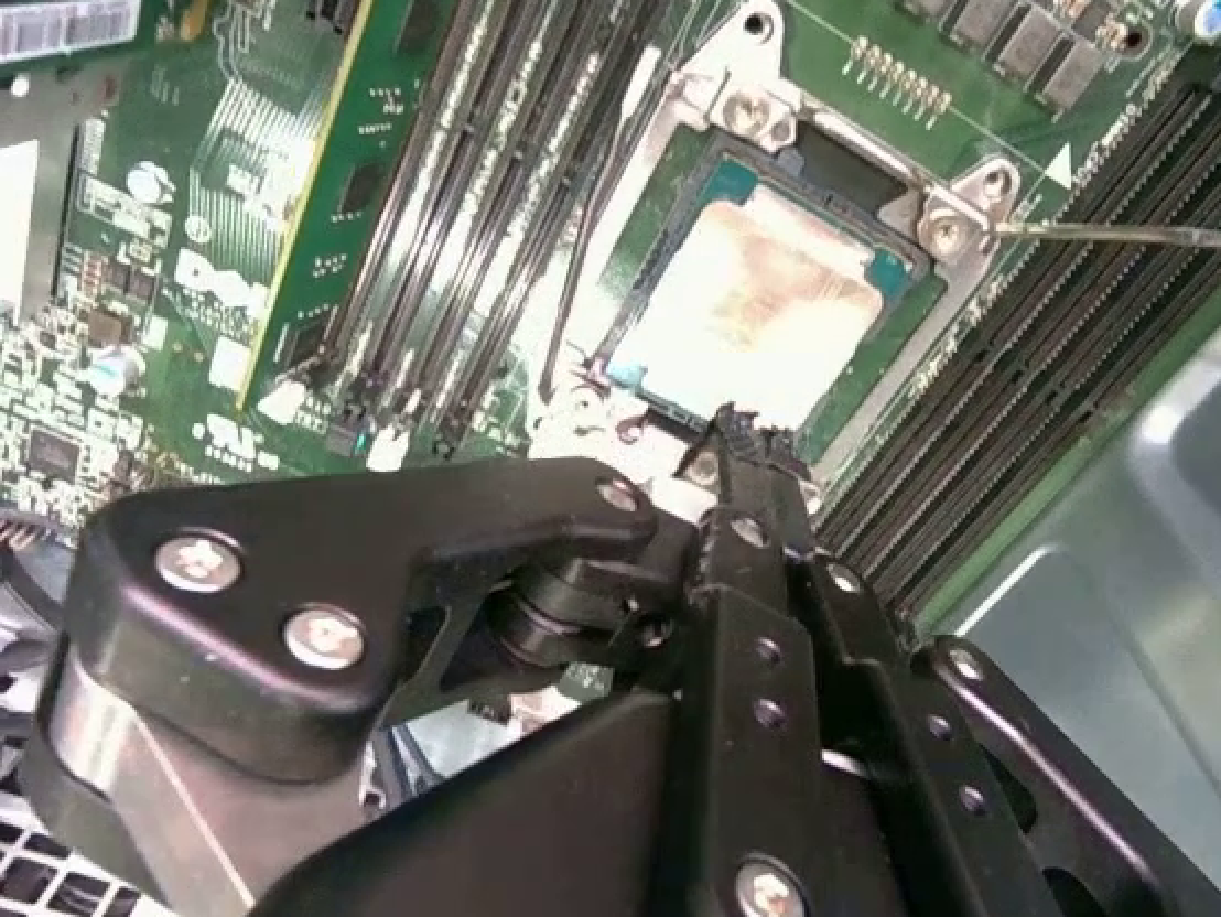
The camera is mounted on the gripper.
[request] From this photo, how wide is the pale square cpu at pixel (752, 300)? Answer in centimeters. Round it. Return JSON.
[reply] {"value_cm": 4}
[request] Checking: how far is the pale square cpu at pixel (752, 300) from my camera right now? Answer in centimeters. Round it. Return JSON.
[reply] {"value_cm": 18}
